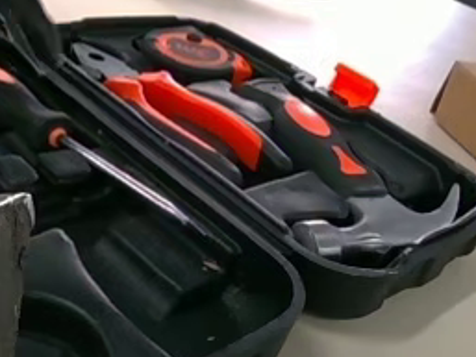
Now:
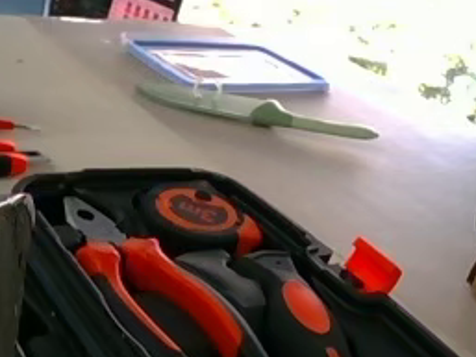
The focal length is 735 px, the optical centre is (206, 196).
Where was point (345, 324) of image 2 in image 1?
[341, 131]
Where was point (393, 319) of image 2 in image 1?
[378, 126]
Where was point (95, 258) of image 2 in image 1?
[121, 87]
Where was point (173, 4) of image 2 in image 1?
out of view
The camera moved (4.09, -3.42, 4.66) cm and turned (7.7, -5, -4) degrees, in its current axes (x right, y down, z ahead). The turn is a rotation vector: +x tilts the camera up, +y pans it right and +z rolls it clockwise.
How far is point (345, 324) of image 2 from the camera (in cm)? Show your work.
Match in image 1: (341, 131)
Lens distortion: small
Without the rotation = (341, 131) rotated by (-7.7, 5, 4) degrees = (409, 242)
Shift in y = 242 - 324 = -82 px
Pixels from centre = 242 - 196 = 46 px
Depth = (focal length · move down - pixels from centre · move ahead) / shift = (735 · (-3.42) - 46 · 4.66) / (-82) = (-2513.7 - 214.36) / (-82) = -2728.06 / (-82) = 33.3 cm
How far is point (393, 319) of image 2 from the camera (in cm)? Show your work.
Match in image 1: (378, 126)
Lens distortion: small
Without the rotation = (378, 126) rotated by (-7.7, 5, 4) degrees = (448, 239)
Shift in y = 239 - 319 = -80 px
Pixels from centre = 239 - 196 = 43 px
Depth = (focal length · move down - pixels from centre · move ahead) / shift = (735 · (-3.42) - 43 · 4.66) / (-80) = (-2513.7 - 200.38) / (-80) = -2714.08 / (-80) = 33.9 cm
